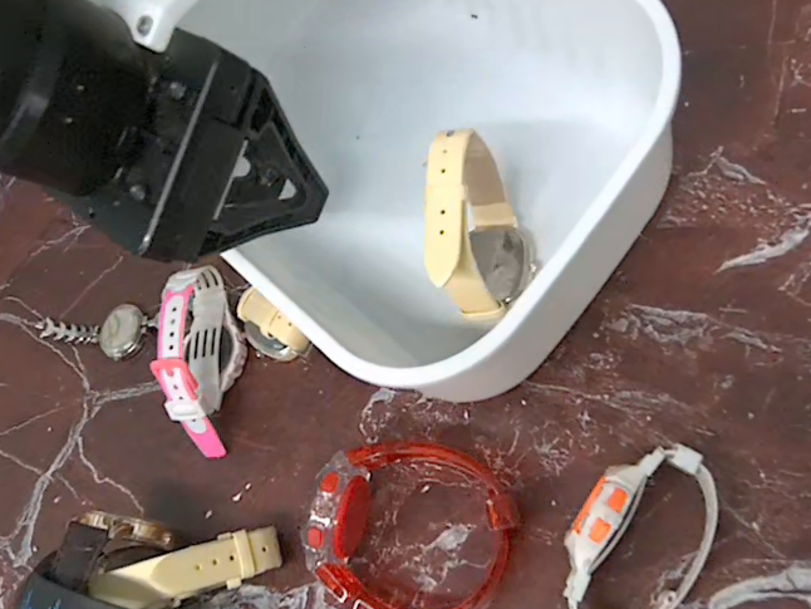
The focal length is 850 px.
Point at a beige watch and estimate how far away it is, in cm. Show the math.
Location: (477, 245)
Opposite edges: (425, 247), (513, 207)
Size in the image = √((513 − 425)² + (247 − 207)²) = 97 px
Actual size ≈ 4.0 cm
Depth = focal length × actual size / size in the image = 850 × 4.0 / 97 = 35.1 cm
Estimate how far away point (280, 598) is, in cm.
34.5
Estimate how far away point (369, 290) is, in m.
0.370
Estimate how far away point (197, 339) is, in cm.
37.0
